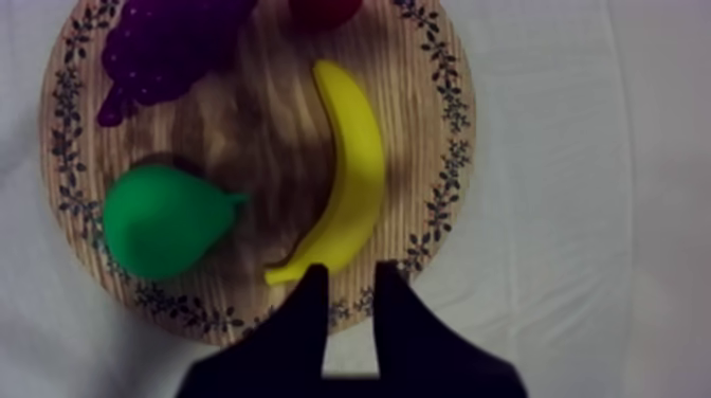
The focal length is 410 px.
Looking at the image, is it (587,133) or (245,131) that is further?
(587,133)

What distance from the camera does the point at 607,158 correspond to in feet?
1.213

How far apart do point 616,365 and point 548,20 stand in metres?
0.436

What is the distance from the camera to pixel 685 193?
34.5 cm

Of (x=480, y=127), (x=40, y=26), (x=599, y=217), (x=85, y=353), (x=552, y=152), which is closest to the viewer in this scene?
(x=40, y=26)

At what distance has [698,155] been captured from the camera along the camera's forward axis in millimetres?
321

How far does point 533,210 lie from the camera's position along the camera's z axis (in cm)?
34.3

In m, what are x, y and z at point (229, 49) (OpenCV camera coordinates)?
(-0.086, -0.094, 0.233)

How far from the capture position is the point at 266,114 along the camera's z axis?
10.05 inches

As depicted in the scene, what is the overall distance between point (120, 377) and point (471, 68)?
14.01 inches

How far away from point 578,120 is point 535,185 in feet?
0.268

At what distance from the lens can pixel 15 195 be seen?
201mm

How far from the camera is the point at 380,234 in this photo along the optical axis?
0.939ft

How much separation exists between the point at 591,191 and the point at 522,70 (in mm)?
146

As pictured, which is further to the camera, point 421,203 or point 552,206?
point 552,206

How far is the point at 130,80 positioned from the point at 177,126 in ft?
0.174

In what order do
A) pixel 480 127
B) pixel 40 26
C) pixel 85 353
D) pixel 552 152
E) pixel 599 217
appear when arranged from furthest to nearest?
pixel 599 217 > pixel 552 152 > pixel 480 127 > pixel 85 353 > pixel 40 26

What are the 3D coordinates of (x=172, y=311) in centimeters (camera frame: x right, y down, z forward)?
(-12.9, 7.4, 24.4)

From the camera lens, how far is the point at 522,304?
0.357m

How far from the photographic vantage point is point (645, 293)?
41.2 centimetres

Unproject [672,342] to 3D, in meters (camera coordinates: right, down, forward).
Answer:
(0.381, 0.178, 0.388)

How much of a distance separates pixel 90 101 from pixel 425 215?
0.242 meters

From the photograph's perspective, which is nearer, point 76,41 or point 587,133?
point 76,41
